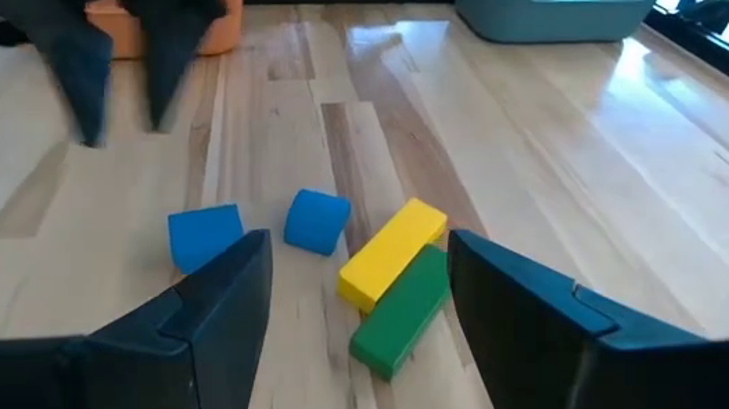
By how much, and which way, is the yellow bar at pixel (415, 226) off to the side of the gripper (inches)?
1.6 inches to the right
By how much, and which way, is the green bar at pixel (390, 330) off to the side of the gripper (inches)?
0.8 inches to the right
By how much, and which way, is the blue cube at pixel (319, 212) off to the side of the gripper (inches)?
0.5 inches to the left
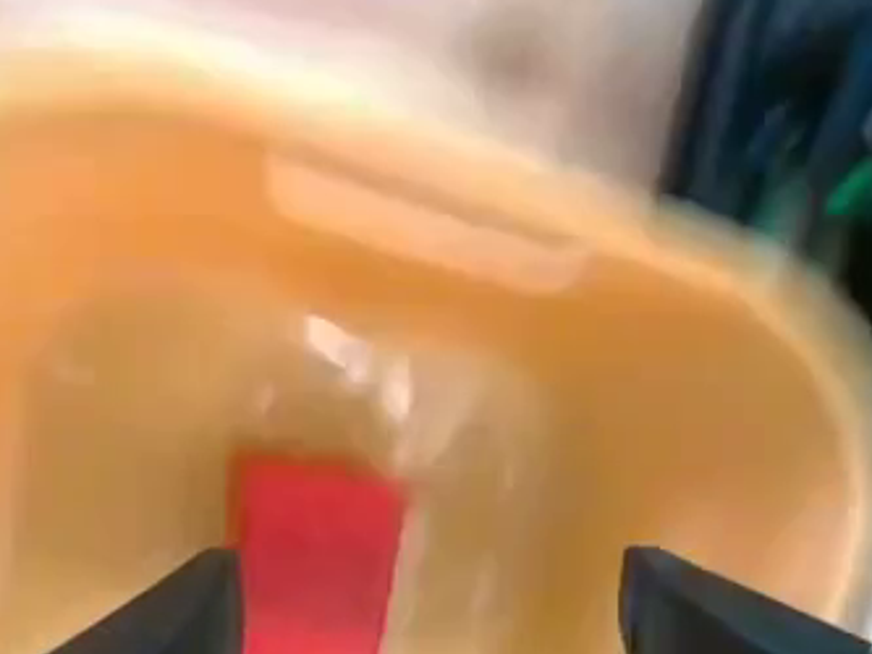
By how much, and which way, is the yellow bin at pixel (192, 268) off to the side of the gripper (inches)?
1.7 inches to the left
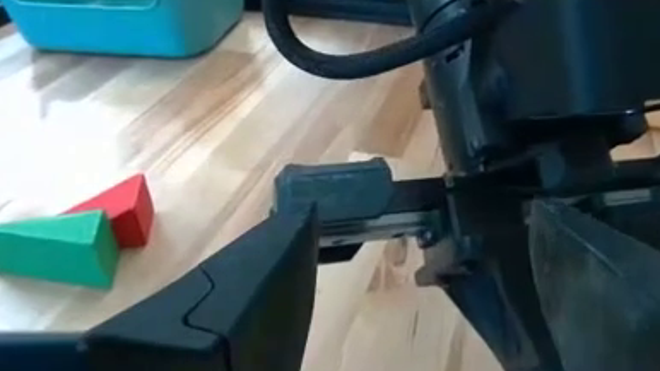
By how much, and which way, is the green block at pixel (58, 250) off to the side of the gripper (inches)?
6.3 inches to the left
